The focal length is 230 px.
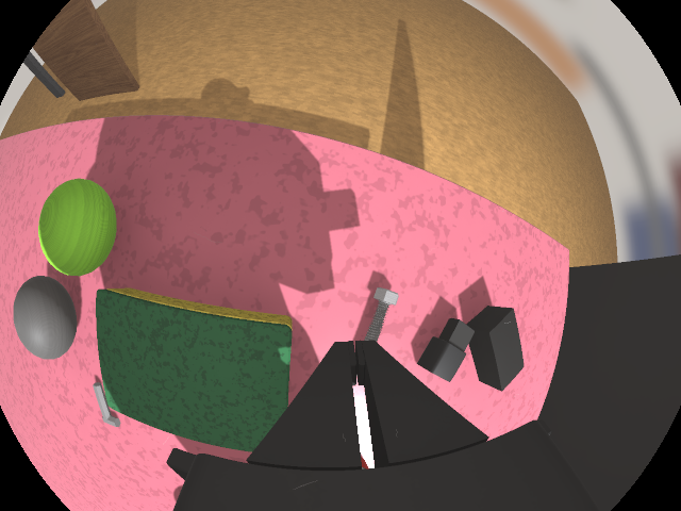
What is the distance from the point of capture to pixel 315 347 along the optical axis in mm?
122

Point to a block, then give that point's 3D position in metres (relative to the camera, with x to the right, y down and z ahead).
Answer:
[496,346], at (0.100, 0.059, 0.118)

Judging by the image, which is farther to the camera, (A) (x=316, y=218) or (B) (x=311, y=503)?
(A) (x=316, y=218)

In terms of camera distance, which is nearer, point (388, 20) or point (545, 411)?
point (545, 411)

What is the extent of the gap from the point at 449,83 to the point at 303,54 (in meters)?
0.897

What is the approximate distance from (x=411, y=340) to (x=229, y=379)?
106 mm

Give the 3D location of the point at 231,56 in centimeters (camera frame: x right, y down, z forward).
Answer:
(-57.0, -103.6, 79.6)

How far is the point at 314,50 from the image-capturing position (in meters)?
0.891

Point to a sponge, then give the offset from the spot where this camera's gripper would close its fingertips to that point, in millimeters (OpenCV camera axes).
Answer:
(194, 366), offset (-70, 9, -12)

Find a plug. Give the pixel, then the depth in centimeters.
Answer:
(447, 349), 11.8 centimeters

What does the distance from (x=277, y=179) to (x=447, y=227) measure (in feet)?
0.377

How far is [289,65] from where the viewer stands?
0.852m

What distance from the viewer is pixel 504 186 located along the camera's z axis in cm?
104.0

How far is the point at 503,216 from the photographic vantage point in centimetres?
16.2

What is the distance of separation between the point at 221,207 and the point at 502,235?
20.7cm

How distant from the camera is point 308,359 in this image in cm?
12.0

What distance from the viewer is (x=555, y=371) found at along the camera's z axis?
0.819ft

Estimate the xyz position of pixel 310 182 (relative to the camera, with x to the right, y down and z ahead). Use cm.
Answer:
(-1.8, -4.3, 13.0)

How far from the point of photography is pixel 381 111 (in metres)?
0.915

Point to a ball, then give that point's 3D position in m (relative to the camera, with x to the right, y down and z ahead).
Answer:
[89, 229], at (-0.125, -0.013, 0.066)

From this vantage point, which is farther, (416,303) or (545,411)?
(545,411)

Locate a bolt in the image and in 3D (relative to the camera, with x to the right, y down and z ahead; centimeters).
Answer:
[380,313], at (2.2, 3.1, 12.2)
